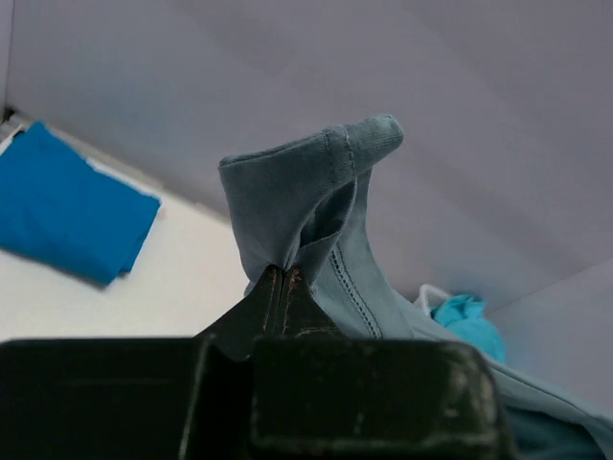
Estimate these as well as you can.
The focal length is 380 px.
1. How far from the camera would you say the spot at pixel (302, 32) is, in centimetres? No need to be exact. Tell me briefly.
In this image, the depth of the spot at pixel (302, 32) is roughly 55 centimetres.
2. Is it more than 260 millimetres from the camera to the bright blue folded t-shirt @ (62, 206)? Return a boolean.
true
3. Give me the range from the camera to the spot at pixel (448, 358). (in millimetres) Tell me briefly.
The spot at pixel (448, 358) sits 34 millimetres from the camera.
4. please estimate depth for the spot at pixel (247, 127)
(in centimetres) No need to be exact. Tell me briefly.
The camera sees the spot at pixel (247, 127) at a depth of 67 centimetres.
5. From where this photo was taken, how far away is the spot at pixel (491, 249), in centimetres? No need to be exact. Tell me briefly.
From the viewpoint of this photo, the spot at pixel (491, 249) is 85 centimetres away.
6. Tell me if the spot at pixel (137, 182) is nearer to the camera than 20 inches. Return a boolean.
false
